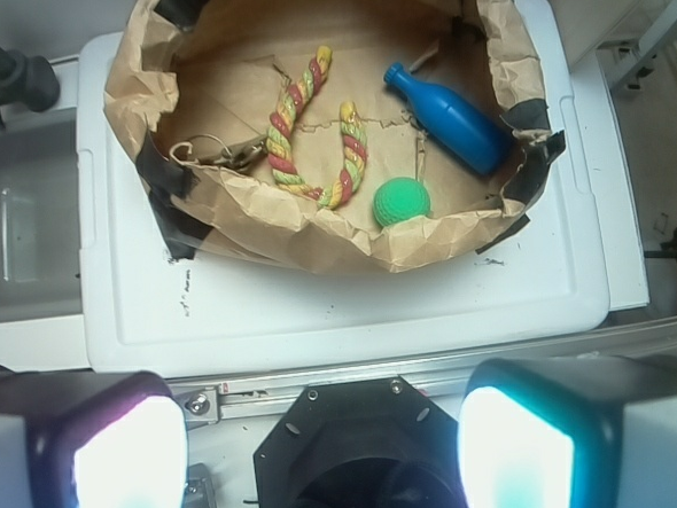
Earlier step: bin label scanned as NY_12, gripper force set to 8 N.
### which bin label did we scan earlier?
NY_12

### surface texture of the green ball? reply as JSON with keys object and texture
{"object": "green ball", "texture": "dimpled"}

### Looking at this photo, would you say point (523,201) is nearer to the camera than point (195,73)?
Yep

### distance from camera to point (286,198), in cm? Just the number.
18

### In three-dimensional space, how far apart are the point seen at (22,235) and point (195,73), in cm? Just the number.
21

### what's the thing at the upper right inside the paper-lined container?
a blue bottle

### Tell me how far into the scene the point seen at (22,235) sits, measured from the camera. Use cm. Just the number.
30

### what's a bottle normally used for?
It's normally used to hold and pour liquids.

